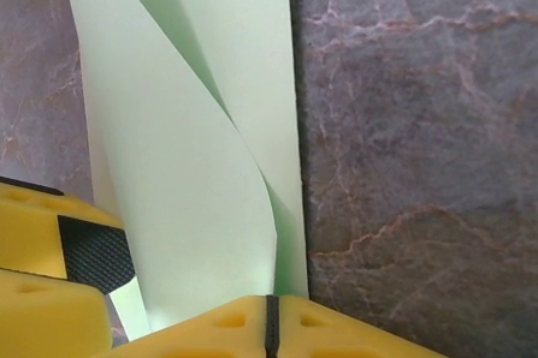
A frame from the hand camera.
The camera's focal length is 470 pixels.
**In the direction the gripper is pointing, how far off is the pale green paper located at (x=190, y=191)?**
roughly 2.4 centimetres

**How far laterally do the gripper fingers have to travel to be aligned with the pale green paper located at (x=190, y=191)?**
2.0 centimetres to the left

